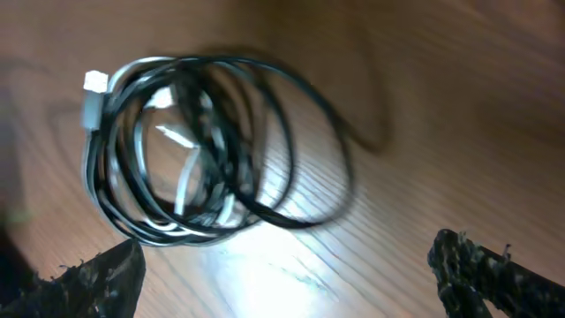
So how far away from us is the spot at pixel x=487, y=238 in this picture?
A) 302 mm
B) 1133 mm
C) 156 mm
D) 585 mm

C

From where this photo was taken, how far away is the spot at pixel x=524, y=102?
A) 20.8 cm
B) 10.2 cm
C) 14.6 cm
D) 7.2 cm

C

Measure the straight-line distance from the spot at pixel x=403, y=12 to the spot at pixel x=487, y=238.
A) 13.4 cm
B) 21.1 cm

A

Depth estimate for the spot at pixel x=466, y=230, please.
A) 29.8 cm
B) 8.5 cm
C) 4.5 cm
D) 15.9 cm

D

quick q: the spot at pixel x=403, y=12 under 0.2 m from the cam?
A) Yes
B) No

A

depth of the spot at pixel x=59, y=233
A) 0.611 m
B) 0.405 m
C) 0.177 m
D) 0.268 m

D

